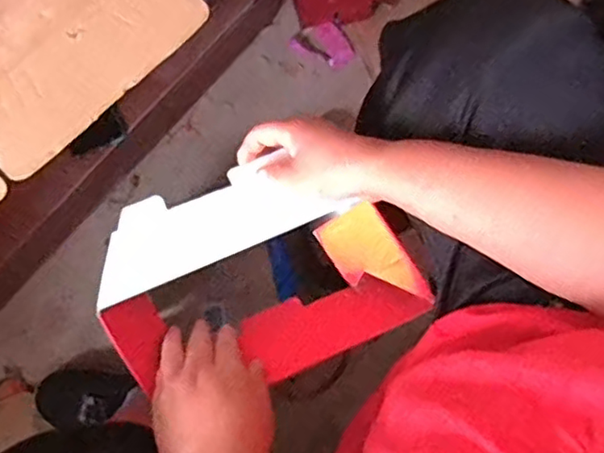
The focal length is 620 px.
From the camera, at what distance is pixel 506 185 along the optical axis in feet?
1.432

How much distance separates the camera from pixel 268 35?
0.984 m

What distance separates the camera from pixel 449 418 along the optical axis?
0.394 meters

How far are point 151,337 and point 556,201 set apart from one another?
34.5 centimetres

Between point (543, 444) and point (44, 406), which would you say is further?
point (44, 406)

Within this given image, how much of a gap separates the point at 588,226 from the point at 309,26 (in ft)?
2.233

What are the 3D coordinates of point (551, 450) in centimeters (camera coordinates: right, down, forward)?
(12.0, 10.7, 30.2)

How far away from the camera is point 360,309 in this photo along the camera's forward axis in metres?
0.595

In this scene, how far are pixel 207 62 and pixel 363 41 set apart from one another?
26.1 centimetres

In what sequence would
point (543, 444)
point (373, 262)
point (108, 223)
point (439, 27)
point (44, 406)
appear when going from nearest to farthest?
point (543, 444) → point (439, 27) → point (373, 262) → point (44, 406) → point (108, 223)

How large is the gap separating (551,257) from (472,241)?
5.9cm

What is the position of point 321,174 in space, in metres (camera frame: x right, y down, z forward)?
(0.015, -0.042, 0.498)

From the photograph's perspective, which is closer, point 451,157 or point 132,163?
point 451,157

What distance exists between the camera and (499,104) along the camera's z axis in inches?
18.80

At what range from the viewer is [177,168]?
961 millimetres

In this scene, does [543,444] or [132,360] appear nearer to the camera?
[543,444]

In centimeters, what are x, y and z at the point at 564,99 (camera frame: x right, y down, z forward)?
(19.4, -9.4, 46.6)

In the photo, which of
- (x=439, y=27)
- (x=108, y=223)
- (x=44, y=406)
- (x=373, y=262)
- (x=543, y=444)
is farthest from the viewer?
(x=108, y=223)

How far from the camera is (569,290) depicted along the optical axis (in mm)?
425

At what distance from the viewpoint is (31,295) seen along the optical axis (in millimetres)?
903

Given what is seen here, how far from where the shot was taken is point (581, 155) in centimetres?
45.6

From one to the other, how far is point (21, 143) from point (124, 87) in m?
0.095

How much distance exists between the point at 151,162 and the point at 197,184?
0.260 feet
